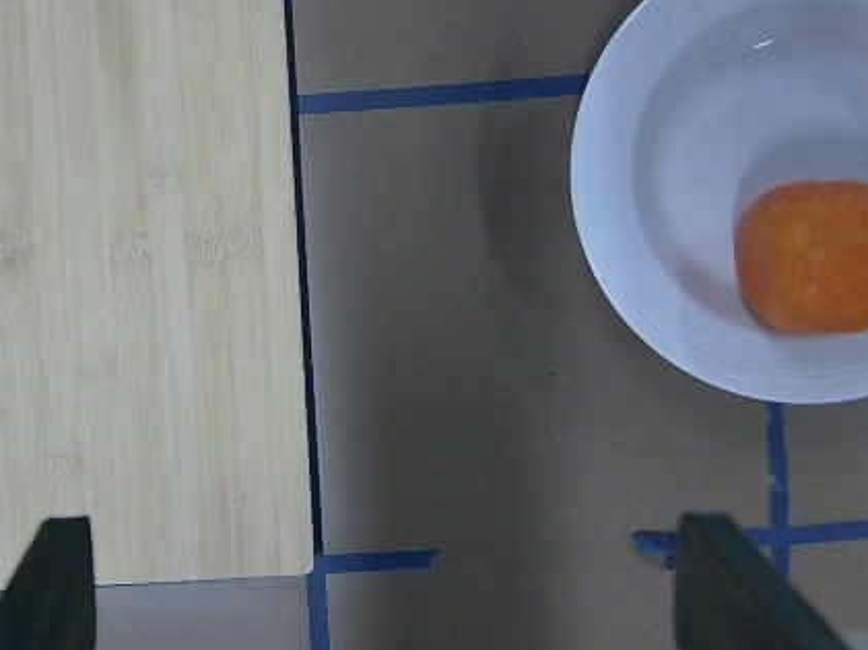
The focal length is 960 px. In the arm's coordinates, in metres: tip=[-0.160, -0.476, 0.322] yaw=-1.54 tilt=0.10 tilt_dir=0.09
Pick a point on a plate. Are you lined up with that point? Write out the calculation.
Plate: pixel (794, 58)
Where the gripper would land: (336, 298)
Gap right in the picture ~ 0.226 m
Gap up in the picture ~ 0.115 m
Picture right, in the arm's axes = (cos(yaw), sin(yaw)) = (cos(-1.54), sin(-1.54)) = (0.031, -1.000)
Picture up, in the arm's axes = (-sin(yaw), cos(yaw)) = (1.000, 0.031)
Move = gap right * picture right + gap up * picture up = 0.226 * (0.031, -1.000) + 0.115 * (1.000, 0.031) = (0.122, -0.222) m
Goal = tip + move = (-0.160, -0.476) + (0.122, -0.222) = (-0.038, -0.698) m
Length of the move = sqrt(0.122**2 + (-0.222)**2) = 0.253 m
Lined up (within 0.02 m)? 0.253 >= 0.02, so no
